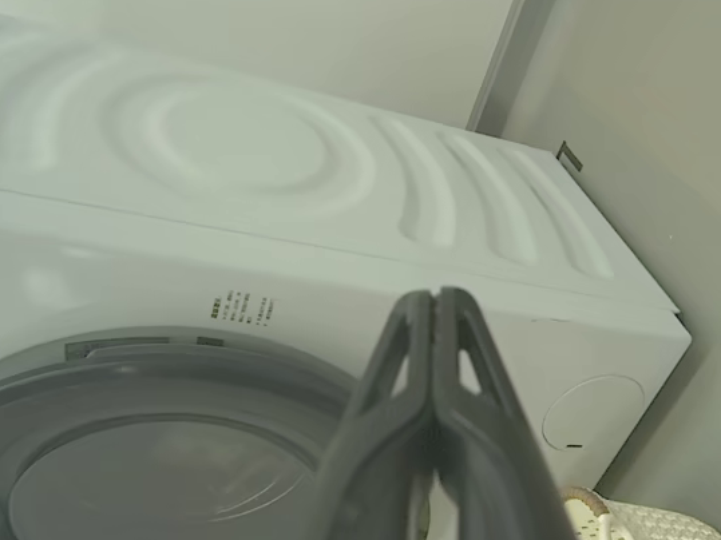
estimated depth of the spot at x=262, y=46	1055 mm
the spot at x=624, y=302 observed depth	625 mm
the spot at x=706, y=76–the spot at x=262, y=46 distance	668 mm
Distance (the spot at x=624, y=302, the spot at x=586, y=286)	40 mm
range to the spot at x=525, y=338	577 mm
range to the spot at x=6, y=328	530 mm
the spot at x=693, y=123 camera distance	701 mm
